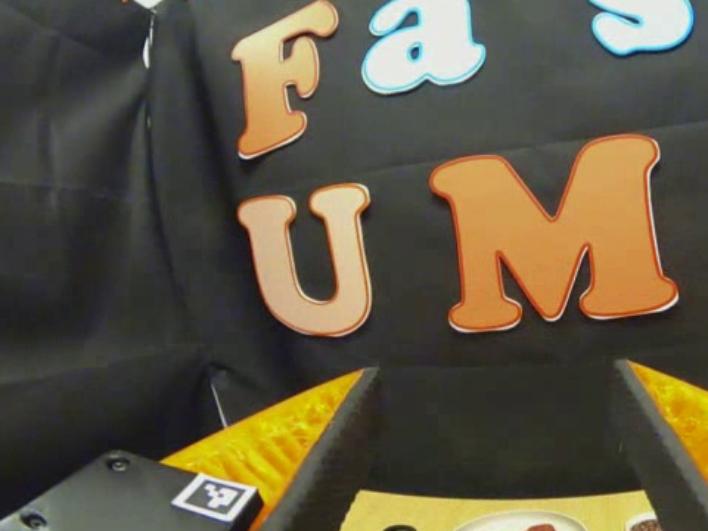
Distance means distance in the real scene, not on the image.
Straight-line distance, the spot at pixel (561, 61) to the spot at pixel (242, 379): 96.3 cm.
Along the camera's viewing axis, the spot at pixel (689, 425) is 9.3 cm out.
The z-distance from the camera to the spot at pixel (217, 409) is 105.5 cm.
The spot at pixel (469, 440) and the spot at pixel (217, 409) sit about 60.1 cm from each other.
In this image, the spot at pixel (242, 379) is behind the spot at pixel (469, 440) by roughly 29.1 cm.
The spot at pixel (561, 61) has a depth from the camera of 58.6 cm.
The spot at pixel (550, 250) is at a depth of 62.2 cm.
